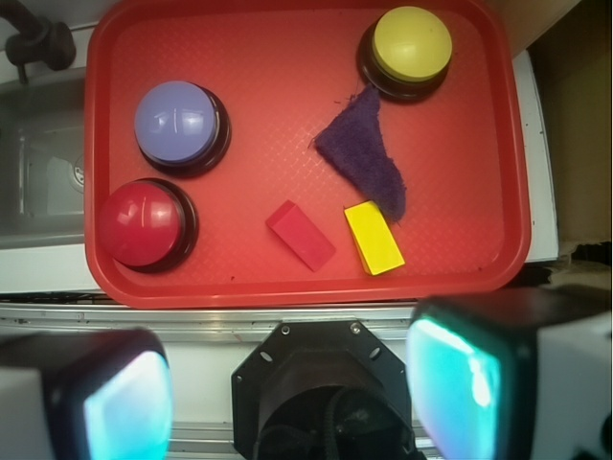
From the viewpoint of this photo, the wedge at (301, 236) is 27.8 cm away.
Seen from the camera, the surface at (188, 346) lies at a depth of 28.4 cm.
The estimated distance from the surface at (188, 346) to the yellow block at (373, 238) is 19.4 cm.
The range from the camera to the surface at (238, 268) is 29.2 cm.
